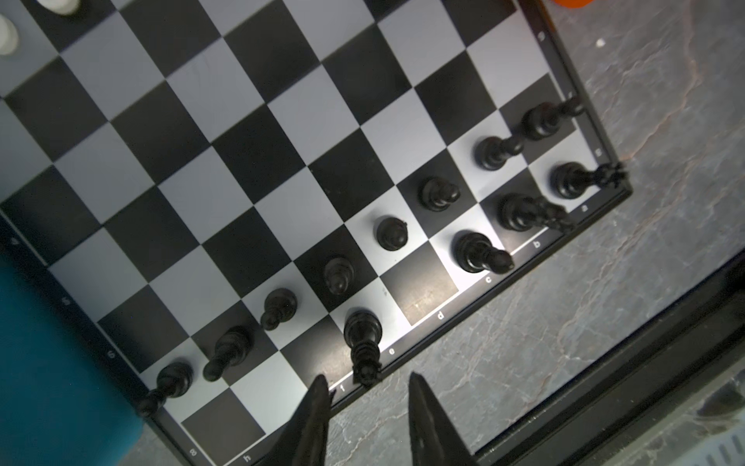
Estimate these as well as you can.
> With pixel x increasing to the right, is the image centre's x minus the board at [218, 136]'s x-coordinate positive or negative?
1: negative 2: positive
2
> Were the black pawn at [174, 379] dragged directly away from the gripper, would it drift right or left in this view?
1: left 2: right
1
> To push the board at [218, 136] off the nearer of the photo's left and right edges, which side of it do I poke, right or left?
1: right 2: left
1
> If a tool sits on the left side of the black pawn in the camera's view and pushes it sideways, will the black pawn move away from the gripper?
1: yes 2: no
2
